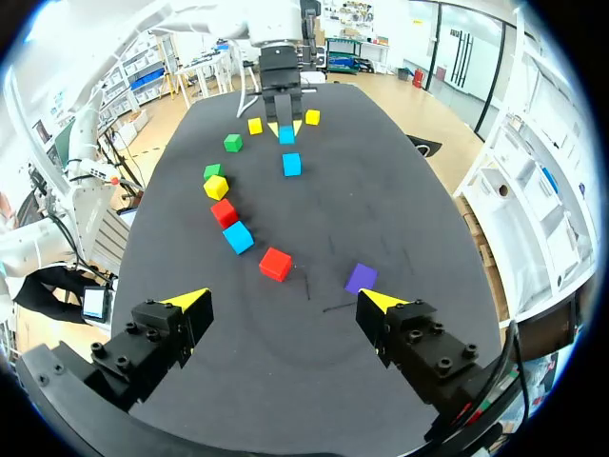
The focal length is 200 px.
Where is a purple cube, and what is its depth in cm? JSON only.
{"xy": [363, 278], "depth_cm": 22.9}
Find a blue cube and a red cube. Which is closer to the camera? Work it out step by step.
Blue cube: at (238, 235), depth ~ 27.1 cm
Red cube: at (276, 264), depth ~ 24.6 cm
Depths: 24.6 < 27.1
Closer: red cube
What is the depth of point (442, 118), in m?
2.127
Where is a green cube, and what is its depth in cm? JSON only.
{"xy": [233, 143], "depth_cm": 40.5}
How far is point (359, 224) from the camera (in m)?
0.308
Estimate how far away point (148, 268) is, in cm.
27.4
